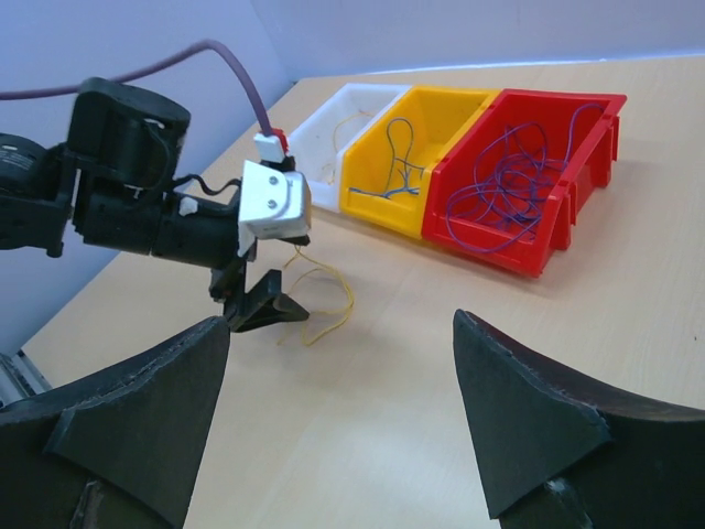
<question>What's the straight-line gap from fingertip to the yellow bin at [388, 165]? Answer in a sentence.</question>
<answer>Measured from the fingertips, the yellow bin is 406mm away.</answer>
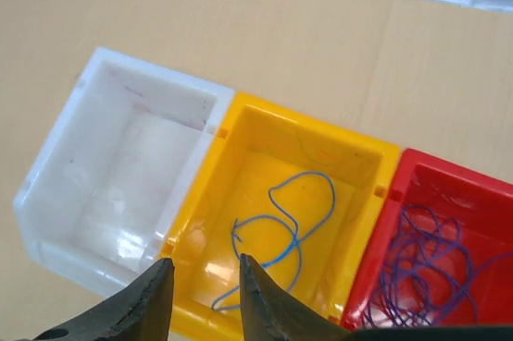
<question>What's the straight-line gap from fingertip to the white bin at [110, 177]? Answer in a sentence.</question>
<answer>Measured from the fingertips, the white bin at [110, 177] is 225mm away.</answer>
